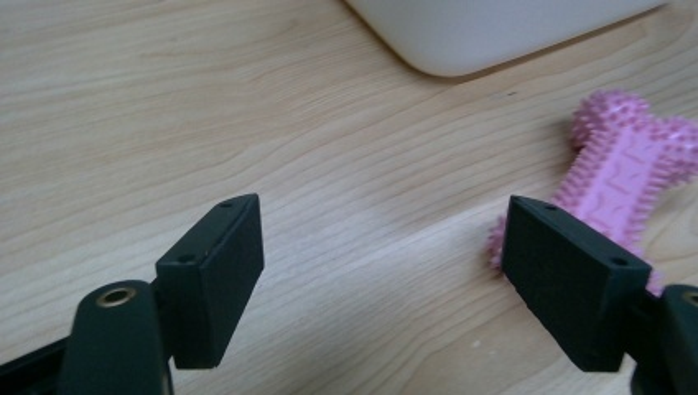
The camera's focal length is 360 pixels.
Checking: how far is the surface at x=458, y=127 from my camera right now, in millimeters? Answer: approximately 192 mm
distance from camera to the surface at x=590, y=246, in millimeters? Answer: approximately 72 mm
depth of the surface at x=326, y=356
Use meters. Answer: approximately 0.130 m
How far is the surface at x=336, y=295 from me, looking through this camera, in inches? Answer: approximately 5.6 in
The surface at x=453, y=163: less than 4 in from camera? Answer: no
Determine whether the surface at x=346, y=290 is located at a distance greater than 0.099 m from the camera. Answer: yes
